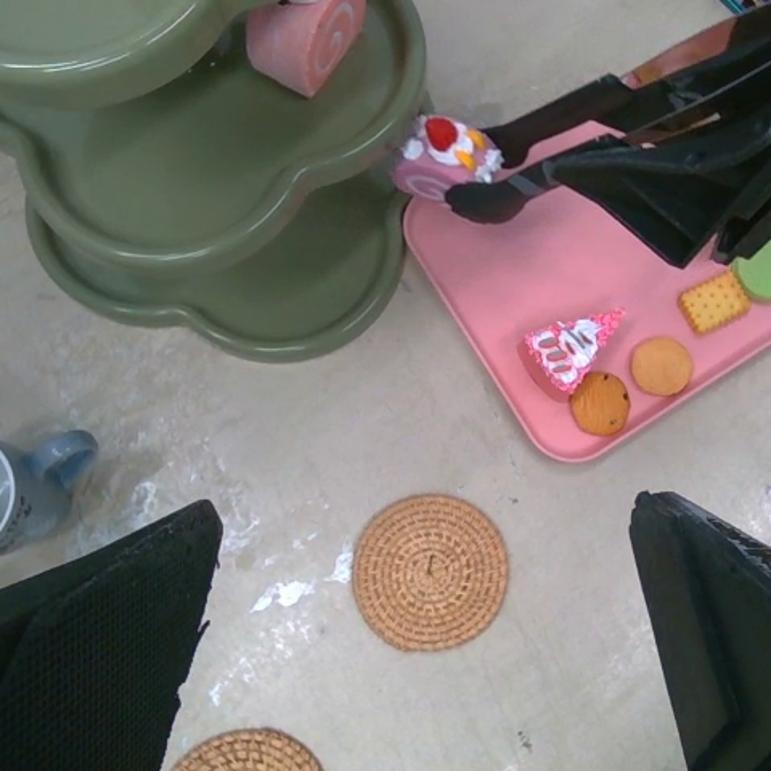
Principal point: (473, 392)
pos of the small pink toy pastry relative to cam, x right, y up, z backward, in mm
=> [-21, 131, -370]
